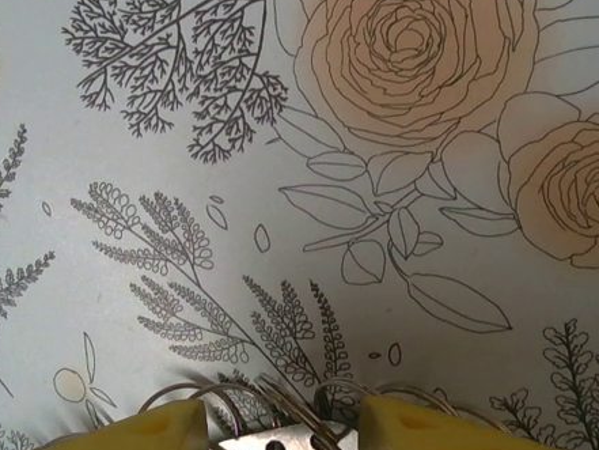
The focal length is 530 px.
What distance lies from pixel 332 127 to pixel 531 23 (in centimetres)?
3.9

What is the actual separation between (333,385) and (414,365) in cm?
1.7

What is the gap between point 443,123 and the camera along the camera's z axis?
0.098 meters

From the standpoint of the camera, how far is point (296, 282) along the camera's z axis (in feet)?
0.350

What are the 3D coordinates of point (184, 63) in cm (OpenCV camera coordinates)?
(-2.3, -3.2, 10.4)

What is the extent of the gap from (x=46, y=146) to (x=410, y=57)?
0.078 metres

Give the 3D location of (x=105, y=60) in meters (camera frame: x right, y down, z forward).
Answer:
(-0.040, -0.034, 0.107)

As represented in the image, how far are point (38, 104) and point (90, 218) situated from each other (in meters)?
0.027

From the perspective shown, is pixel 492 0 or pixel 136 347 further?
pixel 136 347

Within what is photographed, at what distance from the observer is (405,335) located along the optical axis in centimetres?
10.4

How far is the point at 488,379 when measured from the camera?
0.103m

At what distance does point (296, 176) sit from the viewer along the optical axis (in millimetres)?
104

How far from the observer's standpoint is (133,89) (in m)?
0.107

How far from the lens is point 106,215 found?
112 mm

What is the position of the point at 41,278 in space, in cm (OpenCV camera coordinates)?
(-5.8, 1.2, 11.7)

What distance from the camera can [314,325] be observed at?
10.7 cm

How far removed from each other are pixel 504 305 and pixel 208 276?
5.8 centimetres

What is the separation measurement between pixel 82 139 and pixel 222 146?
0.102 ft

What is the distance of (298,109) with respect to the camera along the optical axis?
0.334 ft
